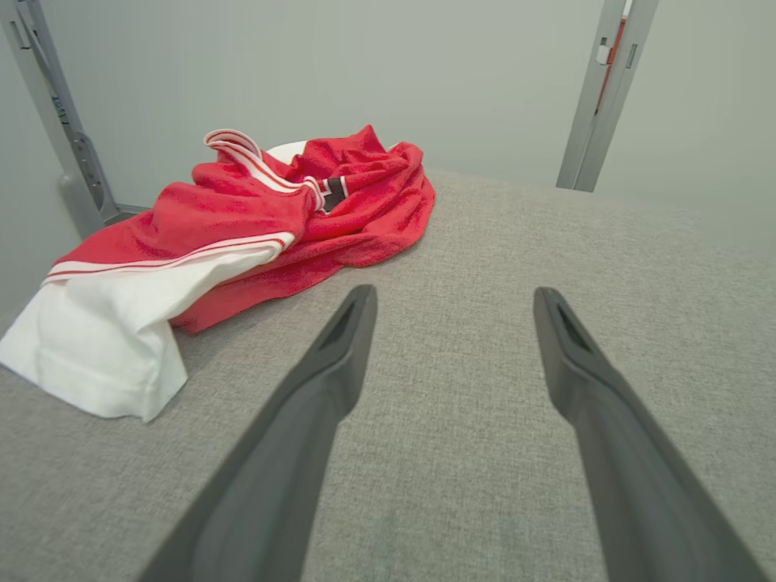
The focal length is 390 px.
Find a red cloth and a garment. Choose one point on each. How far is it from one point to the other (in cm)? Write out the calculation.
Red cloth: at (246, 203), depth ≈ 26.2 cm
Garment: at (310, 207), depth ≈ 26.6 cm
Difference in the image plane ≈ 4.3 cm
Depth difference = 26.6 - 26.2 = 0.4 cm
Distance = sqrt(difference in the image plane^2 + depth difference^2) = sqrt(4.3^2 + 0.4^2) = 4.3 cm
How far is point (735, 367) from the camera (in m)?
0.226
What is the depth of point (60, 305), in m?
0.209
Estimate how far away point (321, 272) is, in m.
0.260
